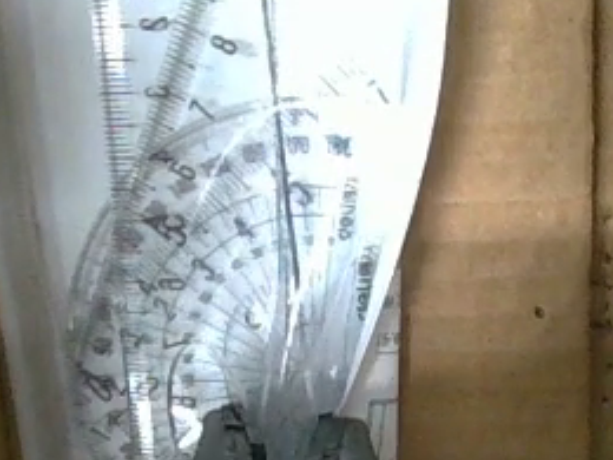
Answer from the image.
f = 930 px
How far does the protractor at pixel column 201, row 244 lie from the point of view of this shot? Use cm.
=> That's 15.3 cm.
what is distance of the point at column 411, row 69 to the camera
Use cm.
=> Approximately 14.6 cm.
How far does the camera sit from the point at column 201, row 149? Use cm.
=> Around 15.2 cm.
